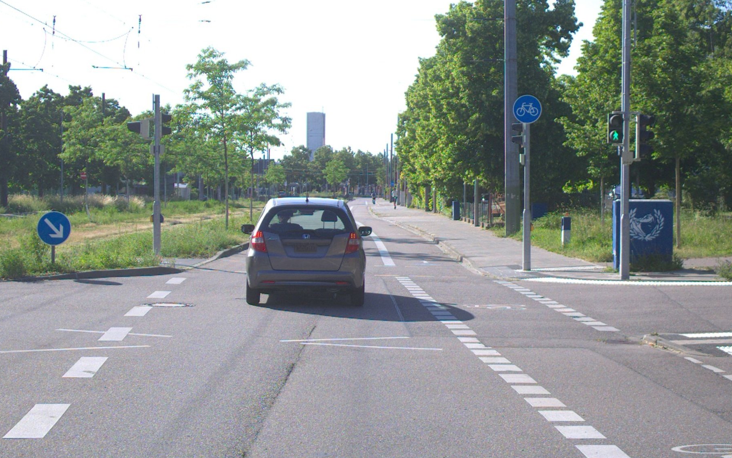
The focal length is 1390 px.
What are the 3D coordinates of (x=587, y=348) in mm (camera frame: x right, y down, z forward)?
(2375, 1269, 14922)

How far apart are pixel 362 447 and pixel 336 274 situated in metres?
9.87

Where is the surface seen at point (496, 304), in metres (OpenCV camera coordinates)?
(1.93, 1.11, 20.56)

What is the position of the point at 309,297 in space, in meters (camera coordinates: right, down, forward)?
(-0.76, 0.92, 18.65)

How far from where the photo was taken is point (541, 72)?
178ft

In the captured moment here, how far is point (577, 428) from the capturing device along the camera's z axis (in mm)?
9410

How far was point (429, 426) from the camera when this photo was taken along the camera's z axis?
9328 millimetres

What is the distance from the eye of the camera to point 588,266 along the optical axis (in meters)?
30.9

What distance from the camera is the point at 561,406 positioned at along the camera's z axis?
34.2ft

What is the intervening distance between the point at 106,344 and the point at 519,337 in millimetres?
4682

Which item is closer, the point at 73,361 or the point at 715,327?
the point at 73,361

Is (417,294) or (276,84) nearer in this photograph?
(417,294)

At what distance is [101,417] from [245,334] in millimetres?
6117

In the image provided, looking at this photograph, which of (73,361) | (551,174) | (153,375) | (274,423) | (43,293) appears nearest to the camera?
(274,423)

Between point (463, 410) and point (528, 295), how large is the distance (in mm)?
12666

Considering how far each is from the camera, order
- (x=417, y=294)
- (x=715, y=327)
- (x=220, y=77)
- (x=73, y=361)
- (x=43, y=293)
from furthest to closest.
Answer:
(x=220, y=77), (x=417, y=294), (x=43, y=293), (x=715, y=327), (x=73, y=361)

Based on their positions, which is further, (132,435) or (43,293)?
(43,293)

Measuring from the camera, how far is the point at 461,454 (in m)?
8.41

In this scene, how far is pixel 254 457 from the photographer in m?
8.22

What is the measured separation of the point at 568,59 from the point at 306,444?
5045cm

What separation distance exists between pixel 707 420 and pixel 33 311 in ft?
35.8

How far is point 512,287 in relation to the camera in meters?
25.2

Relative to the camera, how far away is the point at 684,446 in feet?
28.7
